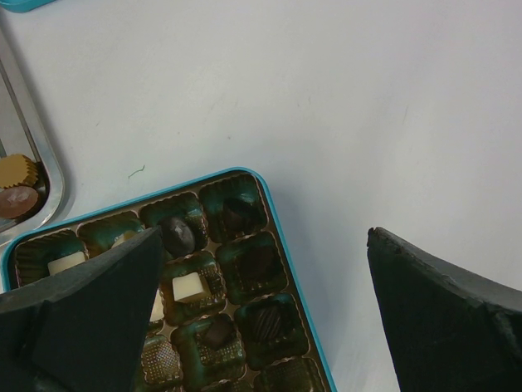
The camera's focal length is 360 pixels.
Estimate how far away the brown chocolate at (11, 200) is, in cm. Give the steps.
Physical span: about 2.4 cm
Edge pixels: (8, 188), (17, 217)
Apparent span = sqrt((17 - 8)^2 + (217 - 188)^2) = 30 px
Distance = focal length * physical span / apparent span = 360 * 2.4 / 30 = 28.8 cm
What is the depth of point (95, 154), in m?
0.310
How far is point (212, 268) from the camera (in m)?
0.260
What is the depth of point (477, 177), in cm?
31.1
